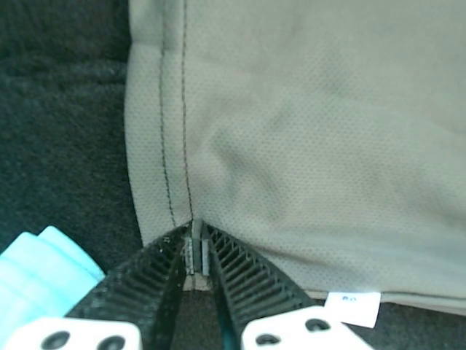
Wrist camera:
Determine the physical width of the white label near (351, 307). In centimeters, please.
1.4 centimeters
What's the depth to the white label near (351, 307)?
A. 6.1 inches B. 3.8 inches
A
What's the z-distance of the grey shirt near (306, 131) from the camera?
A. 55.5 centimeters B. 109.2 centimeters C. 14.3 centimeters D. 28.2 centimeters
C
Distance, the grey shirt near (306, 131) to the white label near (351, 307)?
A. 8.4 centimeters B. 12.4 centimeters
A
